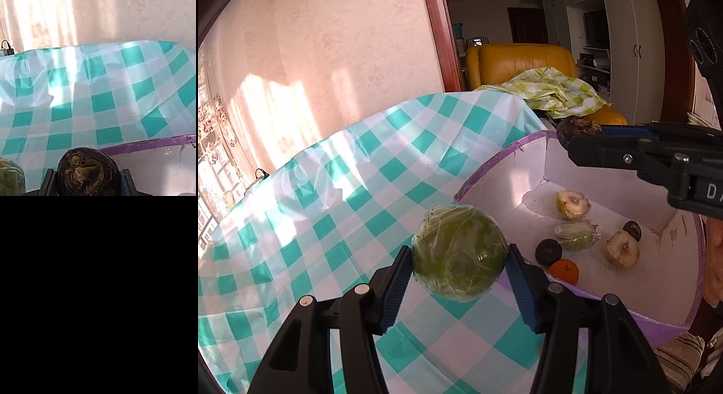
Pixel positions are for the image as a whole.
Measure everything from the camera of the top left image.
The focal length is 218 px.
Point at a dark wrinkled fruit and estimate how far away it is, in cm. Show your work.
Location: (88, 179)
Opposite edges: (56, 180), (120, 180)
Size in the image = 120 - 56 = 64 px
True size: about 3.4 cm
Depth = focal length * true size / size in the image = 218 * 3.4 / 64 = 11.6 cm
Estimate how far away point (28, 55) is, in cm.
60.6
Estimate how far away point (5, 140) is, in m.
0.524
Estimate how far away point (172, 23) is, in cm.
69.8
